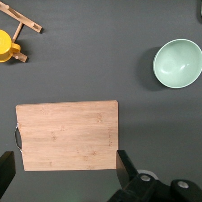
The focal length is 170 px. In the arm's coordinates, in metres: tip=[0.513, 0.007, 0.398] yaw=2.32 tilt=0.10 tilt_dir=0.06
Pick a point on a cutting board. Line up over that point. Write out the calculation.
Cutting board: pixel (66, 134)
Spot straight below the gripper: (82, 94)
Offset right in the picture ~ -0.052 m
Offset up in the picture ~ -0.131 m
Picture right, in the arm's axes = (cos(yaw), sin(yaw)) = (cos(2.32), sin(2.32)) = (-0.681, 0.732)
Picture up, in the arm's axes = (-sin(yaw), cos(yaw)) = (-0.732, -0.681)
Move = offset right * picture right + offset up * picture up = -0.052 * (-0.681, 0.732) + (-0.131) * (-0.732, -0.681) = (0.131, 0.051) m
New position = tip + move = (0.513, 0.007) + (0.131, 0.051) = (0.644, 0.058) m
Distance to move = sqrt(0.131**2 + 0.051**2) = 0.141 m
Lined up already (within 0.02 m)? 0.141 >= 0.02, so no
